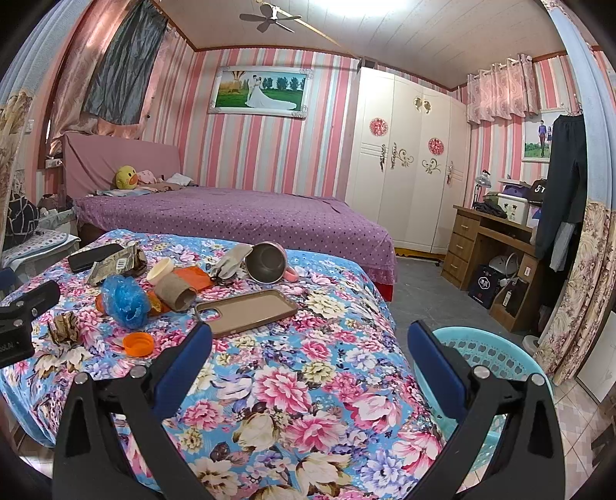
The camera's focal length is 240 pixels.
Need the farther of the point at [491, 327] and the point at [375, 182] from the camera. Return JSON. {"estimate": "point at [375, 182]"}
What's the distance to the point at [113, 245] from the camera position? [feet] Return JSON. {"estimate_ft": 1.4}
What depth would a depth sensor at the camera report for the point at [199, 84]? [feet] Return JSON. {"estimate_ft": 8.0}
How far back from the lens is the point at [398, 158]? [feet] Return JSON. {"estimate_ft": 7.7}
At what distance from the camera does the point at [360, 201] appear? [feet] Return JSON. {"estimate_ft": 8.1}
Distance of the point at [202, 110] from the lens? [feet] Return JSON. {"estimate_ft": 8.5}
